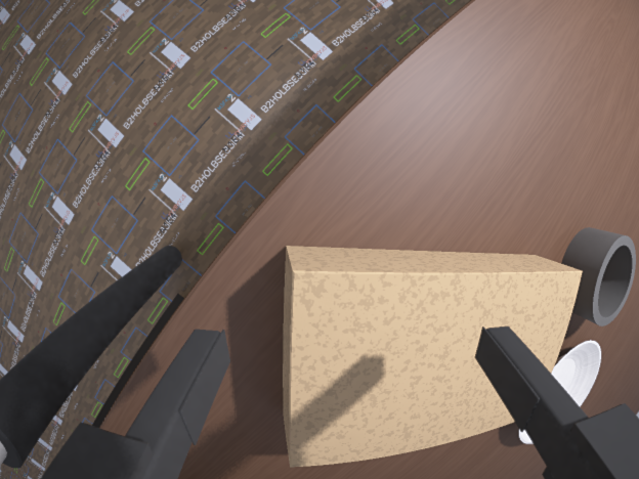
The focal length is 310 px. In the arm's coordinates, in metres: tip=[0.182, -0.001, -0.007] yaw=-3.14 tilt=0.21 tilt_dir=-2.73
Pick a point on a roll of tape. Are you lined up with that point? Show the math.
Roll of tape: at (593, 263)
Where the gripper would land: (335, 309)
Gap right in the image ≈ 0.246 m
Gap up in the image ≈ 0.003 m
Image right, in the arm's axes = (cos(yaw), sin(yaw)) = (cos(-3.14), sin(-3.14)) = (-1.000, -0.002)
Image up, in the arm's axes = (-sin(yaw), cos(yaw)) = (0.002, -1.000)
Move = gap right × image right + gap up × image up = 0.246 × (-1.000, -0.002) + 0.003 × (0.002, -1.000) = (-0.246, -0.003) m
Goal = tip + move = (0.182, -0.001) + (-0.246, -0.003) = (-0.064, -0.004) m
Length of the move = √((-0.246)² + (-0.003)²) = 0.246 m
Lined up (within 0.02 m)? 0.246 ≥ 0.02, so no
